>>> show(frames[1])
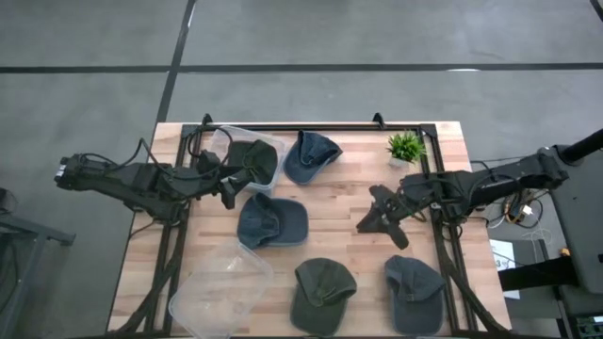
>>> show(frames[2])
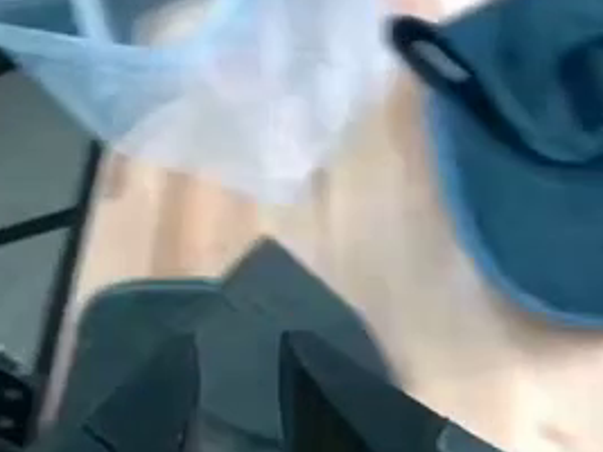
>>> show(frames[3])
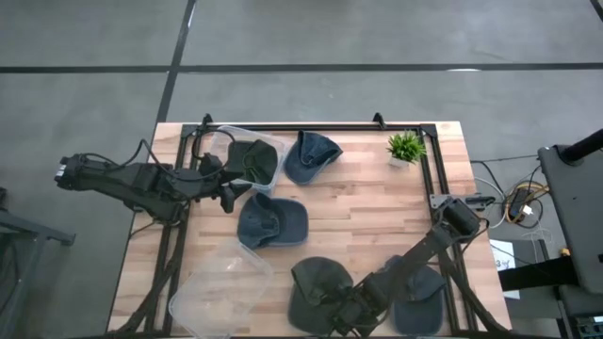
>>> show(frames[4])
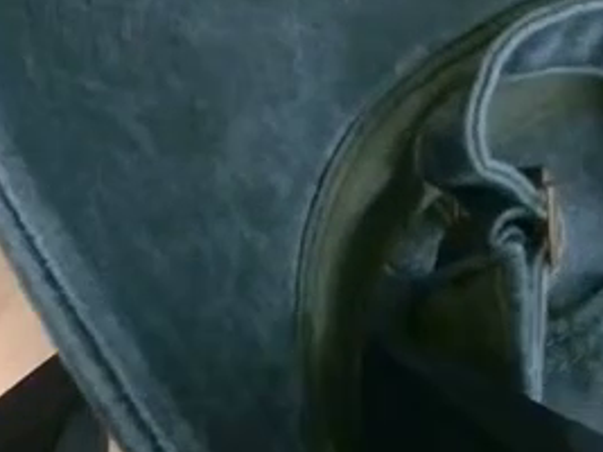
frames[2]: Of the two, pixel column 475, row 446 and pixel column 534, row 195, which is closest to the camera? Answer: Looking at pixel column 475, row 446 and pixel column 534, row 195, what sits nearer the lens is pixel column 475, row 446.
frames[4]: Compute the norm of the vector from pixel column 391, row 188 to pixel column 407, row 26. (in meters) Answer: Pixel column 407, row 26 lies at a distance from pixel column 391, row 188 of about 0.029 metres.
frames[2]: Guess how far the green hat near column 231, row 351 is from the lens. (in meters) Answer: The estimated depth of the green hat near column 231, row 351 from the camera is 0.356 metres.
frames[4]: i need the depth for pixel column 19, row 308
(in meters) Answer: Pixel column 19, row 308 appears at a camera distance of 0.124 metres.
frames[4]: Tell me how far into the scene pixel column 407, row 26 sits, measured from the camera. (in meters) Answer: The photo places pixel column 407, row 26 at a depth of 0.129 metres.
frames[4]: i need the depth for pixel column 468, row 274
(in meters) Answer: From where the picture was taken, pixel column 468, row 274 is about 0.115 metres away.
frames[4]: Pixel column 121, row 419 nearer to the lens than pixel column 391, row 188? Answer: yes
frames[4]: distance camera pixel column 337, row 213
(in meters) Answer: The distance between the lens and pixel column 337, row 213 is 0.120 metres.
